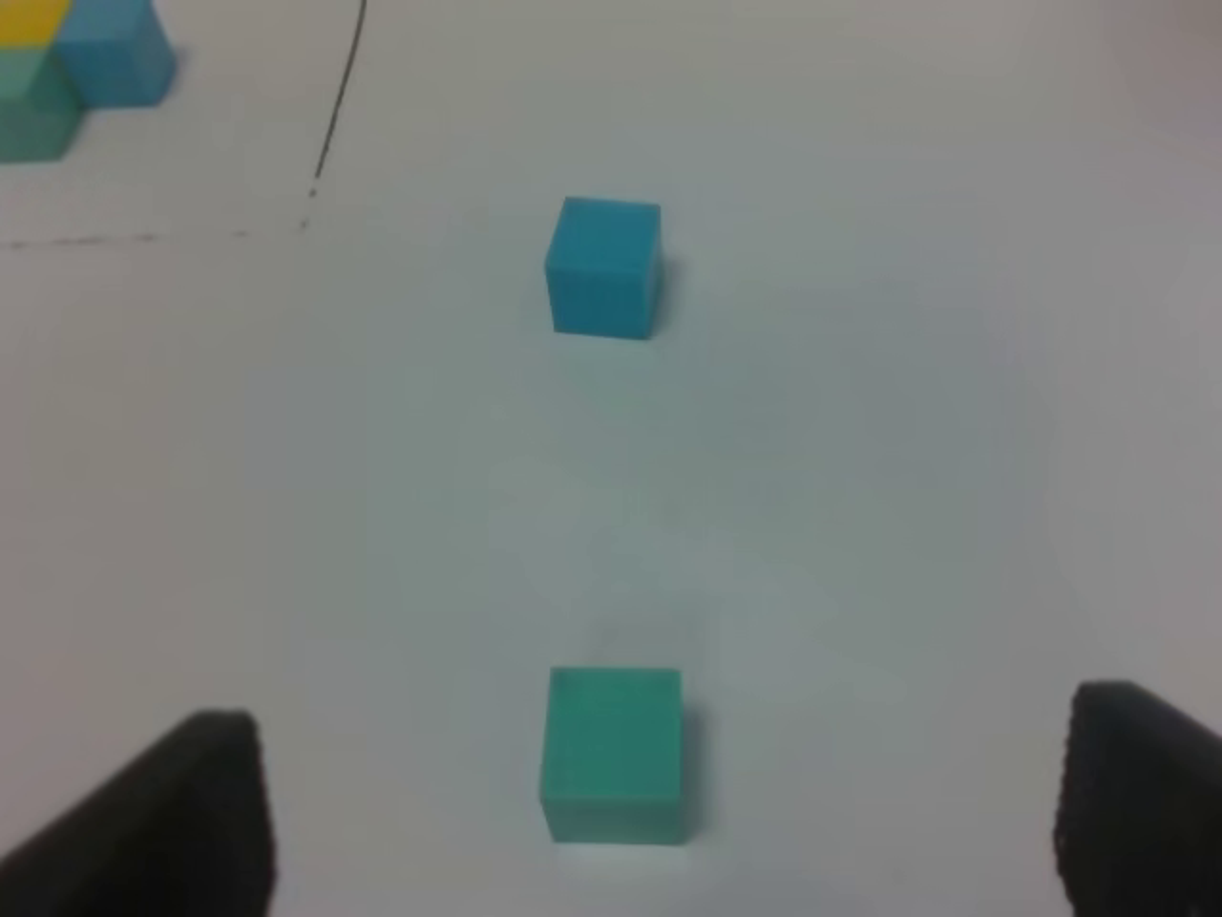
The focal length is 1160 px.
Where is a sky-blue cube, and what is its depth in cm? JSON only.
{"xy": [606, 264], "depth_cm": 42.7}
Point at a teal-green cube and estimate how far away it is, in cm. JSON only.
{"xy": [611, 755], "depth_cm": 31.3}
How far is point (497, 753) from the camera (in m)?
0.351
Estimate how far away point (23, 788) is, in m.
0.344
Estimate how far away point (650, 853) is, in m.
0.332
